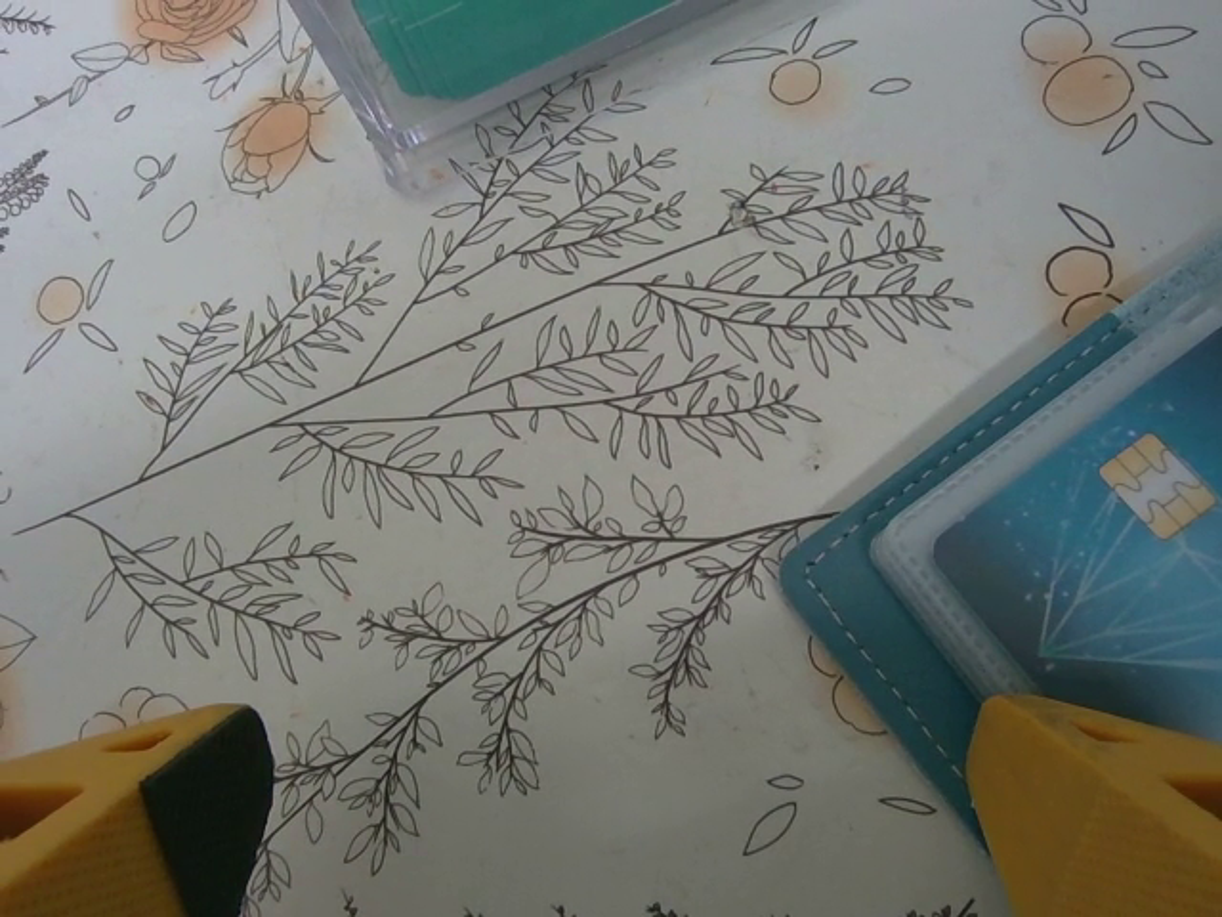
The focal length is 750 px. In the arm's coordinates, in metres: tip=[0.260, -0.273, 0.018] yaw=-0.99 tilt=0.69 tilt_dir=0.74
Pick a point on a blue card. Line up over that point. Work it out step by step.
Blue card: pixel (1089, 564)
Going straight down, the gripper lands at: (629, 728)
Offset right in the image ≈ 0.059 m
Offset up in the image ≈ 0.020 m
Image right, in the arm's axes = (cos(yaw), sin(yaw)) = (cos(-0.99), sin(-0.99)) = (0.549, -0.836)
Image up, in the arm's axes = (-sin(yaw), cos(yaw)) = (0.836, 0.549)
Move = offset right · image right + offset up · image up = 0.059 · (0.549, -0.836) + 0.020 · (0.836, 0.549) = (0.049, -0.038) m
New position = tip + move = (0.260, -0.273) + (0.049, -0.038) = (0.309, -0.311) m
Distance to move = √(0.049² + (-0.038)²) = 0.062 m
Lined up before moving (within 0.02 m)? 0.062 ≥ 0.02, so no
